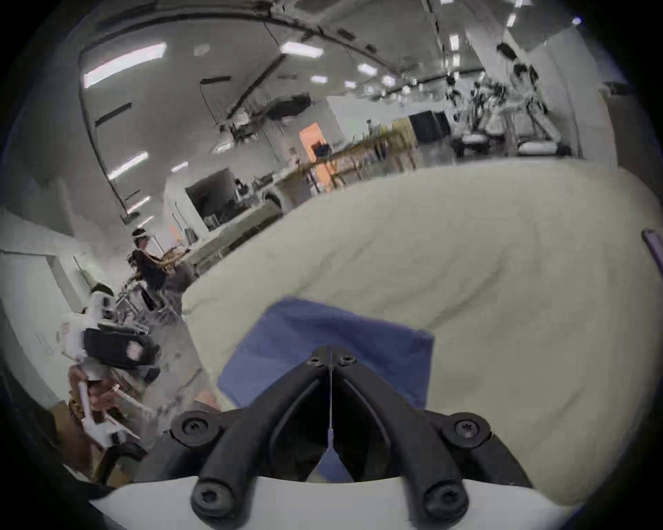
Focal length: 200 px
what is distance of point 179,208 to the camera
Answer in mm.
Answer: It's roughly 5448 millimetres from the lens.
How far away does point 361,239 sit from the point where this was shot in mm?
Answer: Maybe 444 millimetres.
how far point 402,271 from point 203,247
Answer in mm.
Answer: I'd say 1778 millimetres.
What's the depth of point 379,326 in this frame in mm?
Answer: About 204 millimetres.
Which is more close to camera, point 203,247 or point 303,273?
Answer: It looks like point 303,273 is nearer.
